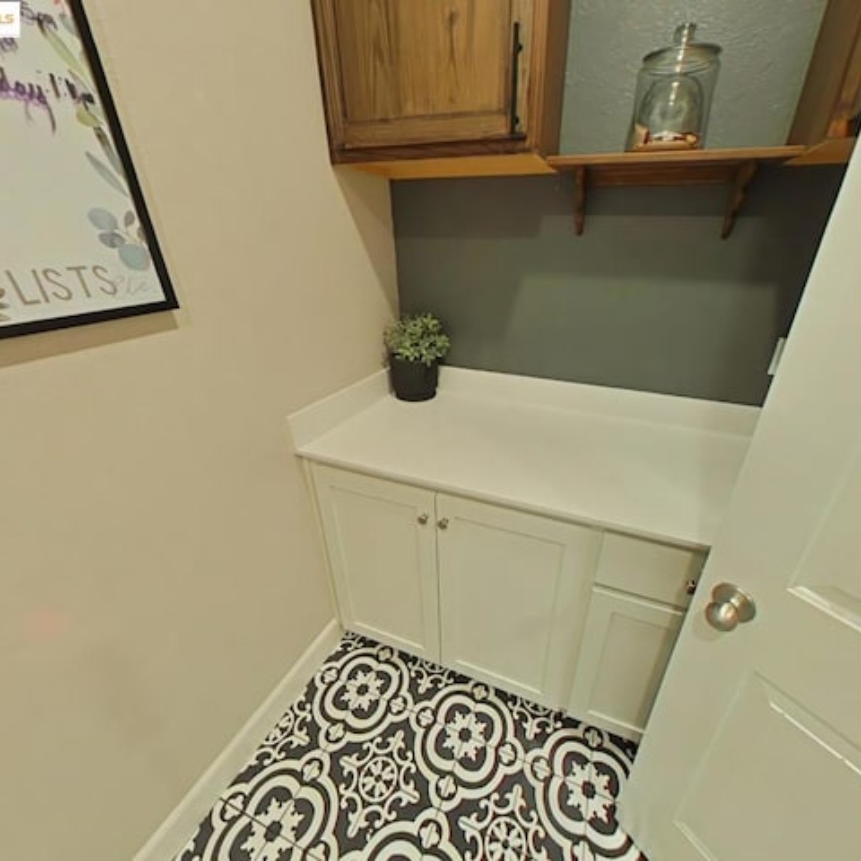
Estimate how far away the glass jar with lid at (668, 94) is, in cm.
97.4
